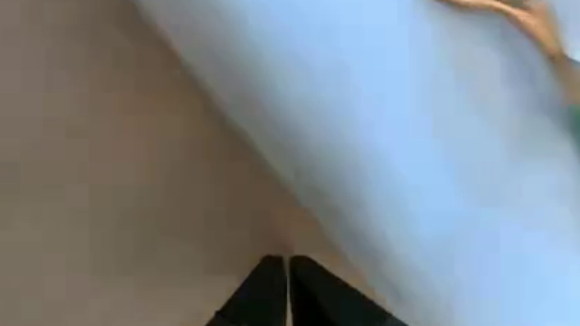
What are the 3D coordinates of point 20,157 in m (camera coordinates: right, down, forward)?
(-0.058, -0.001, 0.093)

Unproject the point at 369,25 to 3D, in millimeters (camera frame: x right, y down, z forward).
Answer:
(17, -30, 106)

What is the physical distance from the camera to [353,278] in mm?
116

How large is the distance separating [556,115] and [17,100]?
0.13 m

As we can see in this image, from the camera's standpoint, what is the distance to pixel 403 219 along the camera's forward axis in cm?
11.9

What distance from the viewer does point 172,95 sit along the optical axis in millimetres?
97

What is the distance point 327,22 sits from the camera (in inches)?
4.04

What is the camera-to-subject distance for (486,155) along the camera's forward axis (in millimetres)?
124

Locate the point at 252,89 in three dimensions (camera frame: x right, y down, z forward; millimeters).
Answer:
(-8, -16, 101)

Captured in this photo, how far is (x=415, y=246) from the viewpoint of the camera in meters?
0.12

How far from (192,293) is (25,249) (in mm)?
40

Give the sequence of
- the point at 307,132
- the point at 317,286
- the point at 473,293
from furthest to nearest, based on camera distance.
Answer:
the point at 473,293, the point at 307,132, the point at 317,286

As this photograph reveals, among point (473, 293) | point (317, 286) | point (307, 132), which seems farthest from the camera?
point (473, 293)

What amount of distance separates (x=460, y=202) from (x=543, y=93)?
3.3cm

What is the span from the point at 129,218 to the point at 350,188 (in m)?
0.05

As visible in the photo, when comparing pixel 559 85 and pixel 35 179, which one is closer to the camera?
pixel 35 179

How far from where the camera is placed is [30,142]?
0.09m

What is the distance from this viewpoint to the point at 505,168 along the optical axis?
12.6cm

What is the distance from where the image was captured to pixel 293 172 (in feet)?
0.35

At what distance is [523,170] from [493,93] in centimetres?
2.3

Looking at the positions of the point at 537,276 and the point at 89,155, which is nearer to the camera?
the point at 89,155

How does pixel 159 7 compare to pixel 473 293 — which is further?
pixel 473 293

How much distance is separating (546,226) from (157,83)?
0.360ft
